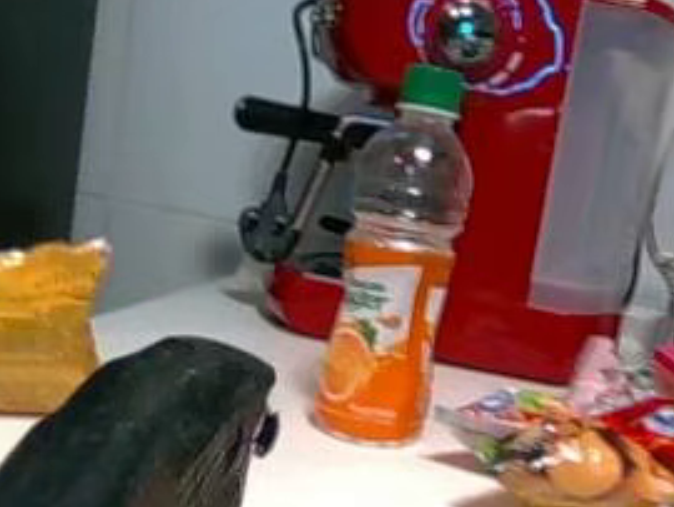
[request] Of the surface at (128,228) and the surface at (580,395), which one is farther from the camera?
[reply] surface at (128,228)
[request] How long would a straight line from the green cap seen at (433,88) to the surface at (550,318) be, in centimeters? Number only.
[reply] 25.5
[request] Let me know the depth of the surface at (635,151). Measure in centimeters. Number only.
[reply] 71.8
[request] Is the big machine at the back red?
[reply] Yes, the machine at the back is red.
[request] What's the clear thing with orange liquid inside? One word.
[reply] Bottle
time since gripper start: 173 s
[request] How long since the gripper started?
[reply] The gripper started 173 s ago.
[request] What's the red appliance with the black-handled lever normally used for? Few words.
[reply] Making coffee
[request] Is the camera more than 100 cm away from the green cap seen at (433,88)? (Y/N)
[reply] N
